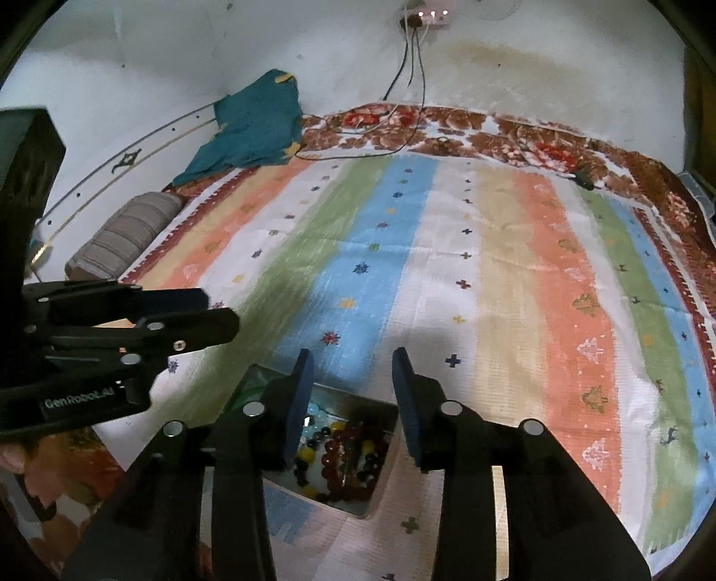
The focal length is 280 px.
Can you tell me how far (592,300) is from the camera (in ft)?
0.95

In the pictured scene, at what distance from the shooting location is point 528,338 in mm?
273

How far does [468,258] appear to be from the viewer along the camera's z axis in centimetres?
37.2

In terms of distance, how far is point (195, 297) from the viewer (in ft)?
0.47

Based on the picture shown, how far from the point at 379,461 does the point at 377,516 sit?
53 millimetres

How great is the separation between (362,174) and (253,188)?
0.28 metres

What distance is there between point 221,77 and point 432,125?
40.56 inches

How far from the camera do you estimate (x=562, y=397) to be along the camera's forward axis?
0.719 ft

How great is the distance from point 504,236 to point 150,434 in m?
0.58

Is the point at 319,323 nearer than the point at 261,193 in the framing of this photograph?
Yes

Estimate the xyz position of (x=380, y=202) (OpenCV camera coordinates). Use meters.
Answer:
(0.045, -0.174, 0.511)

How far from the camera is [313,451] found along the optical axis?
0.734 ft

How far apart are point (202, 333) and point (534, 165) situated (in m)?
0.83

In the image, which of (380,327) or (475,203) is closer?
(380,327)

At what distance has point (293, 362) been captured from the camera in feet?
0.97

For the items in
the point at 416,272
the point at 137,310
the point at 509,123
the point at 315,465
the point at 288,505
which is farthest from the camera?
the point at 509,123

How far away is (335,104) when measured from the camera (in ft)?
3.01

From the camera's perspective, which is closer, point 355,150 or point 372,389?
point 372,389

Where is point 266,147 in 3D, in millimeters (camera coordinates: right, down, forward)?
(-298, -475, 777)

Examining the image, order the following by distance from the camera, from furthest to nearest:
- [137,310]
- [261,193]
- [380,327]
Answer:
[261,193]
[380,327]
[137,310]

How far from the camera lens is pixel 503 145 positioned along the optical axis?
2.139ft

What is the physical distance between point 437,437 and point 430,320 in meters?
0.25

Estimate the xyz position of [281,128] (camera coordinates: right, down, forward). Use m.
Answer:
(-0.264, -0.573, 0.812)
